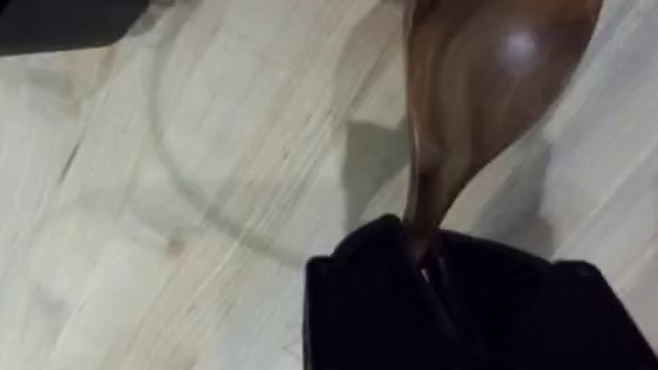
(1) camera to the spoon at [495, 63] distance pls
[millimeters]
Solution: Somewhere near 184 mm.
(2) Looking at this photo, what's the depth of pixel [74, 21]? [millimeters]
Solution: I'd say 202 mm.
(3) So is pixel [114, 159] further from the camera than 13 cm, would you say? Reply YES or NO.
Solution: YES
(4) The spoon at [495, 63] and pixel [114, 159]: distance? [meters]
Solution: Close to 0.230 m.
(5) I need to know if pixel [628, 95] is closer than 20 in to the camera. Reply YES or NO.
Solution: YES
